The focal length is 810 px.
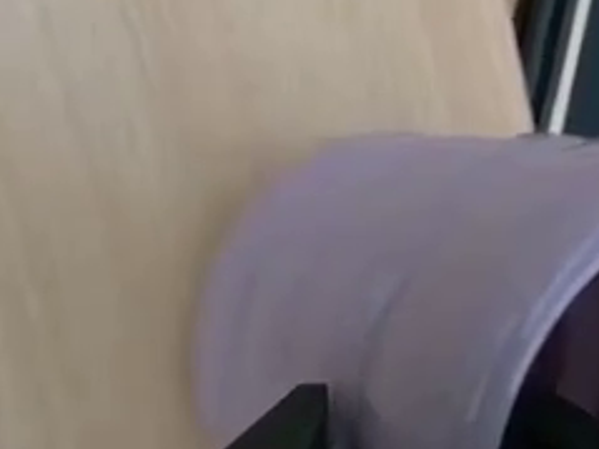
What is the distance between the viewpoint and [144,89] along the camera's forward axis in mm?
177

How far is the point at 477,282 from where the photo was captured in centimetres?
9.9

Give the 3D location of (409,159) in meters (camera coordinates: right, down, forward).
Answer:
(0.020, -0.012, 0.150)

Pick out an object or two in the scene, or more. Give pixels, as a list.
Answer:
- pale purple mug (560,319)

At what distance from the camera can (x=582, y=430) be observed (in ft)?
0.283

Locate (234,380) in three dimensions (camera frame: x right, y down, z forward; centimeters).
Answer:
(-1.3, 3.2, 16.9)

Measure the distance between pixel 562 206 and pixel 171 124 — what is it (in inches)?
4.03

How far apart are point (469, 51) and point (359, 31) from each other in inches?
1.29

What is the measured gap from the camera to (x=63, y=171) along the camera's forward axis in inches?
6.78

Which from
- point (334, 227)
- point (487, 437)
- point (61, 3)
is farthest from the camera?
point (61, 3)

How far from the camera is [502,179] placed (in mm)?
116

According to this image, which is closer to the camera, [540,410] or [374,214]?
[540,410]

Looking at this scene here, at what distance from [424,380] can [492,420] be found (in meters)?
0.011

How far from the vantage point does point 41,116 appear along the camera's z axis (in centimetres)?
17.0

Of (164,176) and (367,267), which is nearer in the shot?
(367,267)

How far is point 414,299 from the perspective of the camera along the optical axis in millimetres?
108

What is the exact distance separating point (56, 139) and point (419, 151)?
0.075 metres

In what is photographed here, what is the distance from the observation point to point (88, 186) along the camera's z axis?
174 mm
